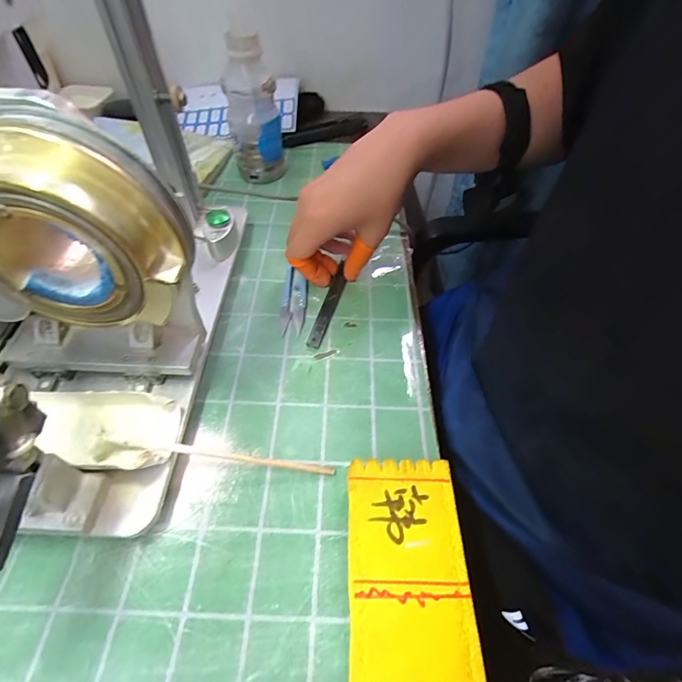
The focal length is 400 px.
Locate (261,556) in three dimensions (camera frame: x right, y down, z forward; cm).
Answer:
(-5.1, 13.8, 25.6)

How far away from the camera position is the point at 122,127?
0.563 m

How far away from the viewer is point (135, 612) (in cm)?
23.7

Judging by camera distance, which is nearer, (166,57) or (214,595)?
(214,595)

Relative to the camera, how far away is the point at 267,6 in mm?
542

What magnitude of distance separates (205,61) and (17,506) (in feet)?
2.220

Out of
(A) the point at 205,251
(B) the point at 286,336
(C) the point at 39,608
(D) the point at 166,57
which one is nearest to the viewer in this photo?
(C) the point at 39,608

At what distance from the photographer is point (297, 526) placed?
0.876 ft

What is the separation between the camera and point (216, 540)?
0.856 feet

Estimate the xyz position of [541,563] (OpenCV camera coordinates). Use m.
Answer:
(0.151, 0.168, 0.301)

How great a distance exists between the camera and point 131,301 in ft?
0.747

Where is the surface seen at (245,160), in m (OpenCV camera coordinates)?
(-0.120, -0.227, 0.502)

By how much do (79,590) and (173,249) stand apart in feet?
0.703

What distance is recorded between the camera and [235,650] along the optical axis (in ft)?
0.742

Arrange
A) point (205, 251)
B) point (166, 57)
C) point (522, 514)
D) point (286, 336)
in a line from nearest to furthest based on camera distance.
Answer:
point (522, 514) → point (286, 336) → point (205, 251) → point (166, 57)

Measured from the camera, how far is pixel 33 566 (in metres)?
0.250

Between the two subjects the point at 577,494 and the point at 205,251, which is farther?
the point at 205,251

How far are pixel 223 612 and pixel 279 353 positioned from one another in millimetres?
194

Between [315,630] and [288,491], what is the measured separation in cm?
8.3

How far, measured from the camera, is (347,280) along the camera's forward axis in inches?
16.19

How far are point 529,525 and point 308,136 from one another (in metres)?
0.556

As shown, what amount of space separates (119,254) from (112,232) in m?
0.013

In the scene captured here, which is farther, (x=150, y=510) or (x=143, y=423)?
(x=143, y=423)
